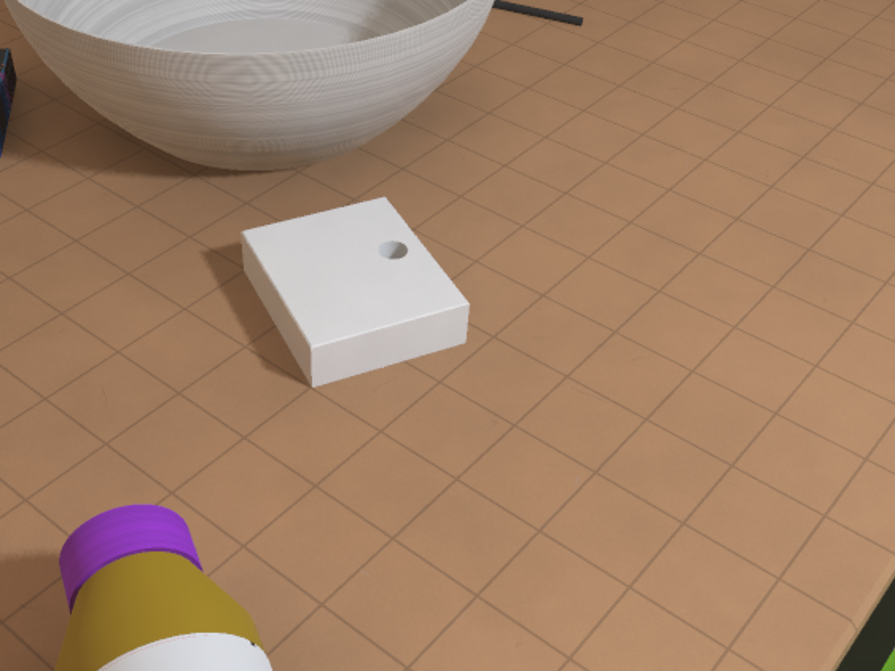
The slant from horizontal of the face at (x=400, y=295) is 0°.
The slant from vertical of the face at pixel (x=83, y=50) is 7°.
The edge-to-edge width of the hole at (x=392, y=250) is 1 cm.
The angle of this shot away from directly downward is 49°.
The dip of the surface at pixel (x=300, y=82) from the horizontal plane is 77°.
